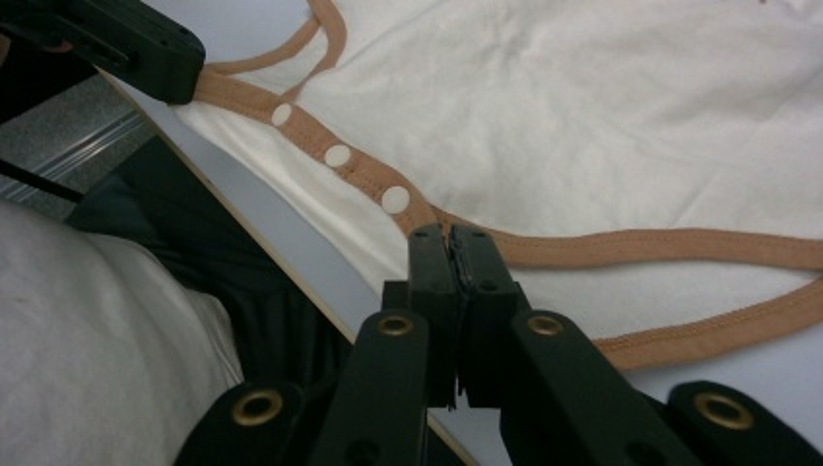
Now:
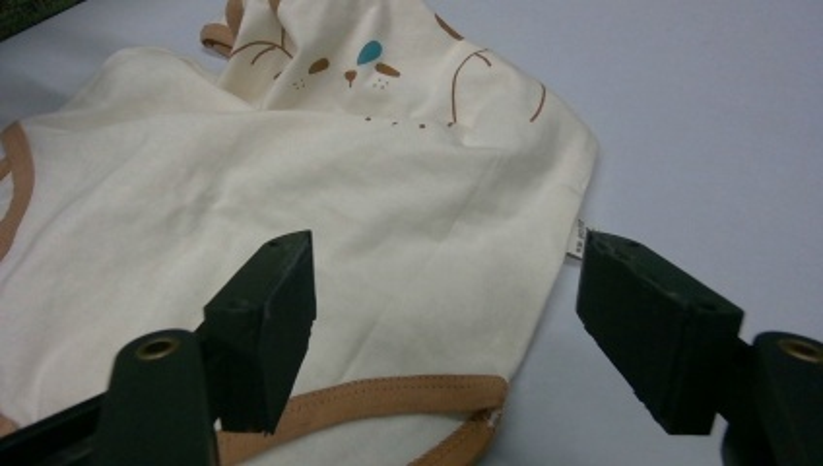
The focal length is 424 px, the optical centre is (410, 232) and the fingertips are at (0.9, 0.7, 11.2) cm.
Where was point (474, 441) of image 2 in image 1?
out of view
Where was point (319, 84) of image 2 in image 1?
out of view
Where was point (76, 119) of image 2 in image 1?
out of view
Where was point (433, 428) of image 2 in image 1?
[779, 279]
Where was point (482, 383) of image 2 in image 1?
out of view
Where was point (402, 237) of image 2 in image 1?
[720, 113]
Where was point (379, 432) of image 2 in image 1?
[720, 273]
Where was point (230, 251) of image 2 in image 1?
[538, 98]
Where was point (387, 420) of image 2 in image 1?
[727, 265]
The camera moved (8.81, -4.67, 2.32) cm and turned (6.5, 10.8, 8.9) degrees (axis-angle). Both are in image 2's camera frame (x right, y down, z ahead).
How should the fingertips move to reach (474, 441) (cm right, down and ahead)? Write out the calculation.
Match in image 1: out of view, so can't triangulate
Estimated depth ~ 12.7 cm
Right of the camera = (x - centre x) * depth / focal length = (474 - 410) * 12.7 / 424 = 1.9 cm
Down from the camera = (y - centre y) * depth / focal length = (441 - 232) * 12.7 / 424 = 6.3 cm
Offset = (right, down, depth) - fingertips = (1.9, 6.3, 12.7) - (0.9, 0.7, 11.2) = (1.0, 5.6, 1.5) cm
Between the fingers? no
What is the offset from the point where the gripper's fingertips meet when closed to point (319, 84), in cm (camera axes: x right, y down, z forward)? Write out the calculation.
Match in image 1: out of view, so can't triangulate
Estimated depth ~ 22.4 cm
Right of the camera = (x - centre x) * depth / focal length = (319 - 410) * 22.4 / 424 = -4.8 cm
Down from the camera = (y - centre y) * depth / focal length = (84 - 232) * 22.4 / 424 = -7.8 cm
Offset = (right, down, depth) - fingertips = (-4.8, -7.8, 22.4) - (0.9, 0.7, 11.2) = (-5.7, -8.5, 11.2) cm
Between the fingers? no
